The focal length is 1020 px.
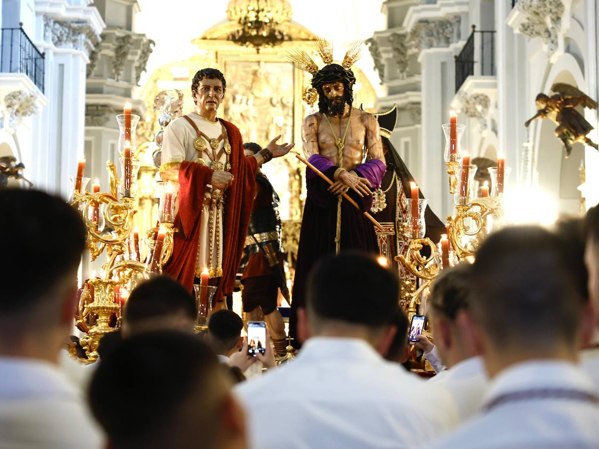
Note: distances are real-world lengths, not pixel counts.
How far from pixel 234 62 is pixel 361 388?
21153 millimetres

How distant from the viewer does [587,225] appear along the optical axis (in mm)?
2860

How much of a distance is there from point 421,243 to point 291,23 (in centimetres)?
1668

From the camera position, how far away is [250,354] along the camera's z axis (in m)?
4.76

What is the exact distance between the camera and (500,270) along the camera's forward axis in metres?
2.07

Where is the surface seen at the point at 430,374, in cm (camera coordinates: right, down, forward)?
(86, 99, 670)

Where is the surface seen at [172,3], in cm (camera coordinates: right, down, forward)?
(-307, -534, 2454)

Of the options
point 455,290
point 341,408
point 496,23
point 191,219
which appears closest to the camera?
point 341,408

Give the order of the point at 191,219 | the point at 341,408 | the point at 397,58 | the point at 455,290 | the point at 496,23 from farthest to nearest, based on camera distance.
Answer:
the point at 397,58
the point at 496,23
the point at 191,219
the point at 455,290
the point at 341,408

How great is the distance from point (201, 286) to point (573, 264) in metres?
4.22

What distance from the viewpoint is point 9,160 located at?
598 inches

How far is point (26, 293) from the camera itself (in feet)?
7.06

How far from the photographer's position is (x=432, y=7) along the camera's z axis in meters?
20.3

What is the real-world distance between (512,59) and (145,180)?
31.7ft

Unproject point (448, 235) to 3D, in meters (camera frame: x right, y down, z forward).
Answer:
(1.11, 0.08, 7.59)

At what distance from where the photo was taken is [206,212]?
7718 mm

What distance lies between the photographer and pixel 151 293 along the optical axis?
3699 mm

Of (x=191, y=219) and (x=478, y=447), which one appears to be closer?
(x=478, y=447)

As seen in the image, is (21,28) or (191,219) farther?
(21,28)

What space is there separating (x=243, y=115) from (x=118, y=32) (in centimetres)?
336

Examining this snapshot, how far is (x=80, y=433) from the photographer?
2034 millimetres

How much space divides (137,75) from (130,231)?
1612 centimetres
